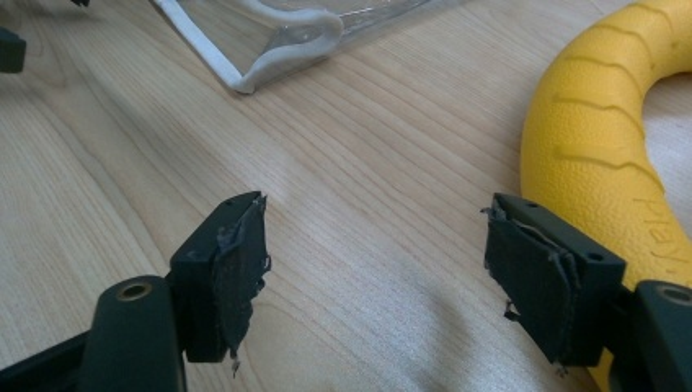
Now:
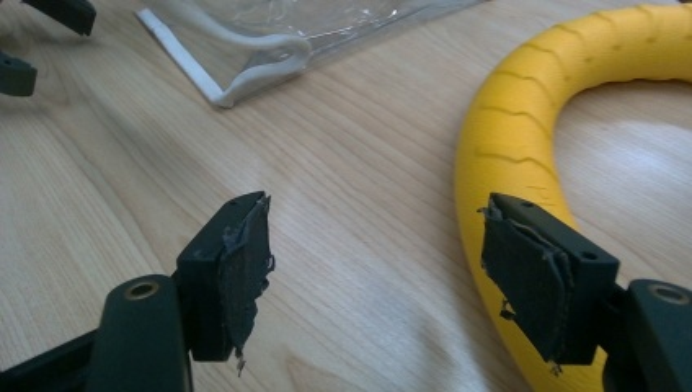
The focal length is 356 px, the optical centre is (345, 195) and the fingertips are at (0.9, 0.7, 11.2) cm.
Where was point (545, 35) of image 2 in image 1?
[624, 14]
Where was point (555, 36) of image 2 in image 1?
[637, 16]
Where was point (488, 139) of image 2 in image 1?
[572, 138]
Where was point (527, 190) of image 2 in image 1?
[633, 203]
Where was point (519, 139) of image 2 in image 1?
[615, 139]
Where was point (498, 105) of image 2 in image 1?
[579, 97]
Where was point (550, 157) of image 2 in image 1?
[649, 161]
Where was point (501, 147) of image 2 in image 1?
[592, 149]
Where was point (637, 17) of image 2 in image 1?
out of view
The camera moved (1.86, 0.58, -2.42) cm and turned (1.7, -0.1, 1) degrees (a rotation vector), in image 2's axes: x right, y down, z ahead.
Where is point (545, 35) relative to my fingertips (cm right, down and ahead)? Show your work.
In image 1: (624, 14)
Lens distortion: small
Corrected for the turn = (624, 14) rotated by (-1.7, 0.1, -1) degrees = (618, 22)
Parallax in x = 618 − 545 = 73 px
Pixels from centre = 618 − 345 = 273 px
Depth = (focal length × move right − pixels from centre × move ahead) / parallax = (356 × 1.86 − 273 × (-2.42)) / 73 = (662.16 − (-660.66)) / 73 = 1322.82 / 73 = 18.1 cm
Right of the camera = (x − centre x) × depth / focal length = (545 − 345) × 18.1 / 356 = 10.2 cm
Down from the camera = (y − centre y) × depth / focal length = (35 − 195) × 18.1 / 356 = -8.1 cm
Offset = (right, down, depth) − fingertips = (10.2, -8.1, 18.1) − (0.9, 0.7, 11.2) = (9.3, -8.8, 6.9) cm
Between the fingers? no
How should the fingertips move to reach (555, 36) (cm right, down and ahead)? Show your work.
In image 1: (637, 16)
Lens distortion: small
Corrected for the turn = (637, 16) rotated by (-1.7, 0.1, -1) degrees = (631, 24)
Parallax in x = 631 − 555 = 76 px
Pixels from centre = 631 − 345 = 286 px
Depth = (focal length × move right − pixels from centre × move ahead) / parallax = (356 × 1.86 − 286 × (-2.42)) / 76 = (662.16 − (-692.12)) / 76 = 1354.28 / 76 = 17.8 cm
Right of the camera = (x − centre x) × depth / focal length = (555 − 345) × 17.8 / 356 = 10.5 cm
Down from the camera = (y − centre y) × depth / focal length = (36 − 195) × 17.8 / 356 = -8.0 cm
Offset = (right, down, depth) − fingertips = (10.5, -8.0, 17.8) − (0.9, 0.7, 11.2) = (9.6, -8.7, 6.6) cm
Between the fingers? no
